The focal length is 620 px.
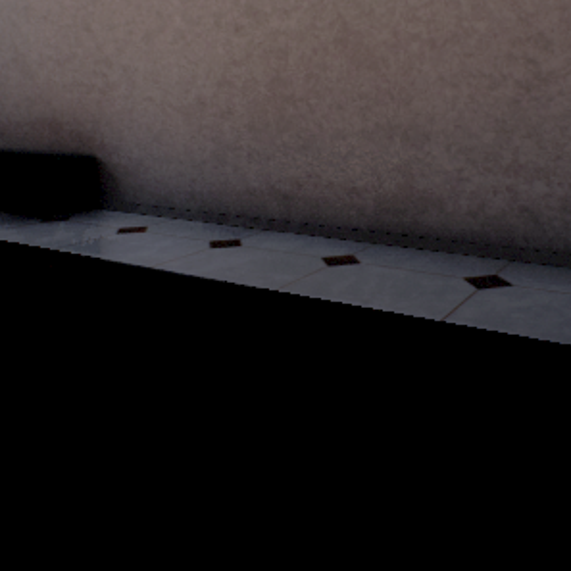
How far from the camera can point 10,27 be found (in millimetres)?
4840

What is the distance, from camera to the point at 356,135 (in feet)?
10.7

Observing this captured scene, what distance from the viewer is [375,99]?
10.3ft

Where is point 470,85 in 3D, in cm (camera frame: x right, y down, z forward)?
(91, -98, 281)

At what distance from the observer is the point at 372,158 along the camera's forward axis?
3252mm

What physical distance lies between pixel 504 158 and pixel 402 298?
936 mm

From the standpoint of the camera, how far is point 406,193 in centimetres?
319

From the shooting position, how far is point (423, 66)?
2.92 m

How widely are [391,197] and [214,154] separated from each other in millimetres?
1275

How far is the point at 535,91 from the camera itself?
2.63m

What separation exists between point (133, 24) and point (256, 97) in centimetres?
115

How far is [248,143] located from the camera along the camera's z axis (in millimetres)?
3732

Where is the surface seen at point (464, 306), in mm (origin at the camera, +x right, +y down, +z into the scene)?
(698, 73, 2368)

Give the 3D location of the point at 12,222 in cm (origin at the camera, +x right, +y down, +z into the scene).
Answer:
(-177, -46, 433)

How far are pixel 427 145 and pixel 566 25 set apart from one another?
34.8 inches

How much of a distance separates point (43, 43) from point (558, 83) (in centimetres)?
382

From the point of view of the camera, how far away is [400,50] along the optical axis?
297 cm

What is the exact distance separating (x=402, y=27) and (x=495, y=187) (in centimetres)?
95
